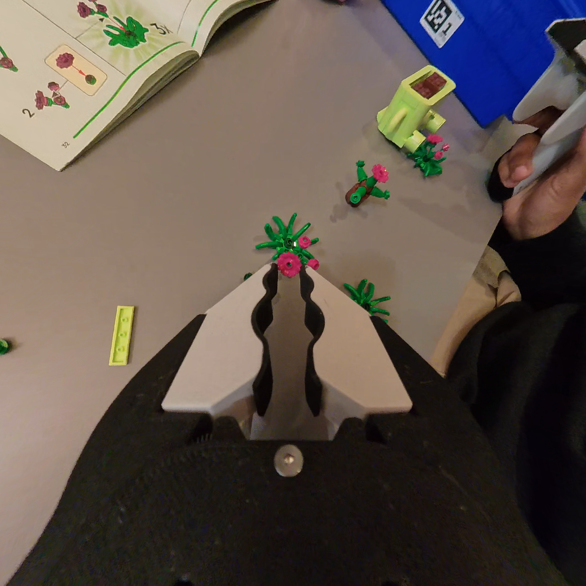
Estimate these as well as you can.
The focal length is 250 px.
Q1. Compare the depth of point x=397, y=485 and point x=351, y=29; which is closer to the camera? Answer in a sentence.
A1. In the comparison between point x=397, y=485 and point x=351, y=29, the closer to the camera is point x=397, y=485.

Q2. How far is point x=332, y=377 from where the picture was taken? Answer in a sentence.
A2. The z-distance from the camera to point x=332, y=377 is 7.2 cm.

Q3. Kindly provide the distance between point x=410, y=337 and point x=351, y=29. Answer in a sentence.
A3. As the crow flies, point x=410, y=337 to point x=351, y=29 is 33.4 cm.

